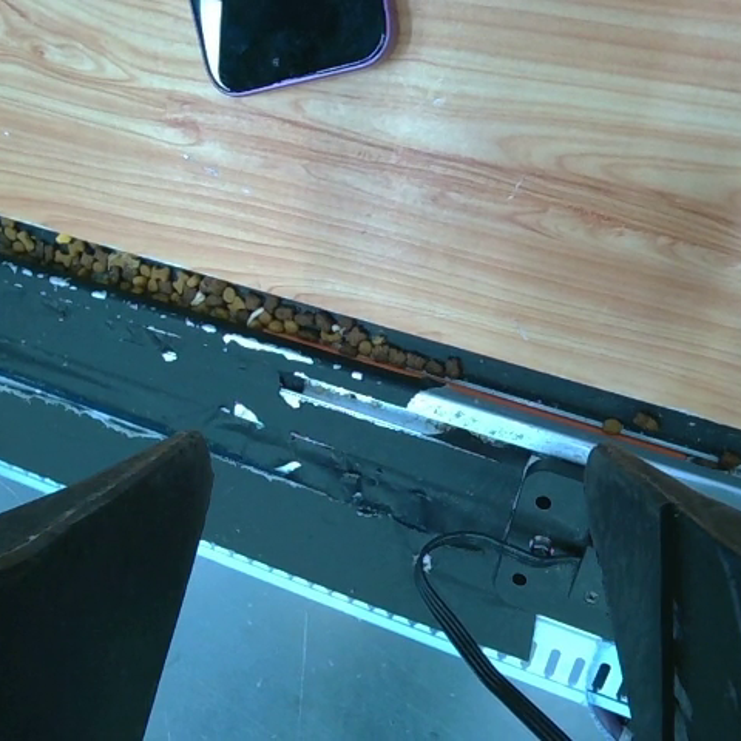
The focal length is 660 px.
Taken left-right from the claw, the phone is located 0.04 m left.
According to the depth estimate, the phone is 0.22 m from the camera.
